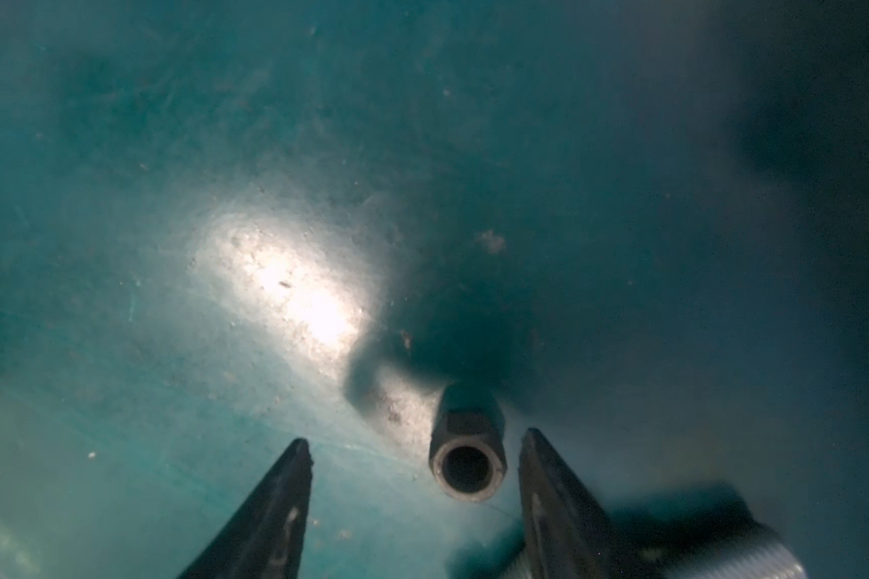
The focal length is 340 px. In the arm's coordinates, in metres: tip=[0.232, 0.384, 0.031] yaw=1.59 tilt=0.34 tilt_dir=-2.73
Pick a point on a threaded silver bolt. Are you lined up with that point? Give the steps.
Threaded silver bolt: at (737, 559)
Where the gripper would land: (409, 427)
Offset right in the picture ≈ 0.093 m
Offset up in the picture ≈ -0.023 m
Picture right, in the arm's axes = (cos(yaw), sin(yaw)) = (cos(1.59), sin(1.59)) = (-0.019, 1.000)
Picture up, in the arm's axes = (-sin(yaw), cos(yaw)) = (-1.000, -0.019)
Move = offset right · picture right + offset up · picture up = 0.093 · (-0.019, 1.000) + (-0.023) · (-1.000, -0.019) = (0.021, 0.093) m
New position = tip + move = (0.232, 0.384) + (0.021, 0.093) = (0.253, 0.477) m
Distance to move = √(0.021² + 0.093²) = 0.095 m
Lined up (within 0.02 m)? 0.095 ≥ 0.02, so no
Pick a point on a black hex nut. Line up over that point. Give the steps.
Black hex nut: at (468, 454)
Where the gripper would land: (409, 427)
Offset right in the picture ≈ 0.019 m
Offset up in the picture ≈ -0.001 m
Picture right, in the arm's axes = (cos(yaw), sin(yaw)) = (cos(1.59), sin(1.59)) = (-0.019, 1.000)
Picture up, in the arm's axes = (-sin(yaw), cos(yaw)) = (-1.000, -0.019)
Move = offset right · picture right + offset up · picture up = 0.019 · (-0.019, 1.000) + (-0.001) · (-1.000, -0.019) = (0.001, 0.019) m
New position = tip + move = (0.232, 0.384) + (0.001, 0.019) = (0.233, 0.403) m
Distance to move = √(0.001² + 0.019²) = 0.019 m
Lined up to begin with (within 0.02 m)? 0.019 < 0.02, so yes
